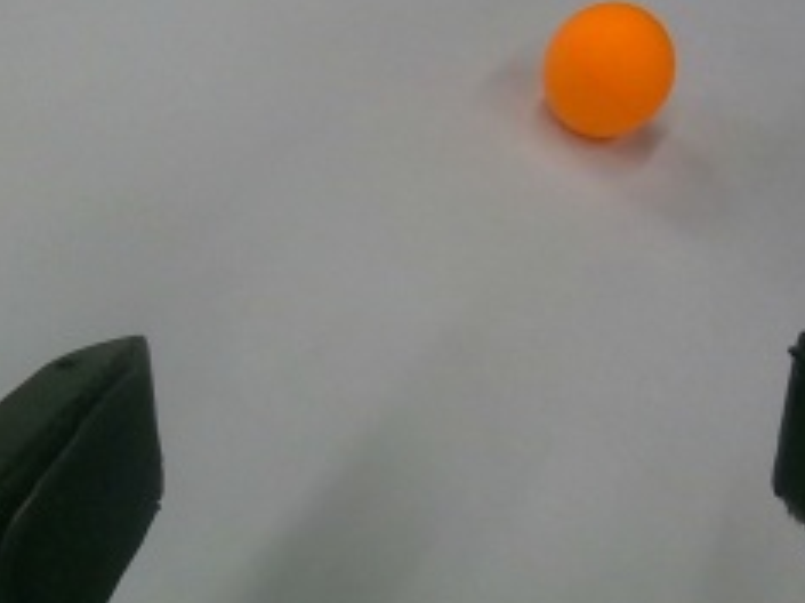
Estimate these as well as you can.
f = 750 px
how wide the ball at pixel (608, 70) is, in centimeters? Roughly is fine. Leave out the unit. 4
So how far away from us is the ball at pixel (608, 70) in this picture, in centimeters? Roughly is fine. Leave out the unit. 22
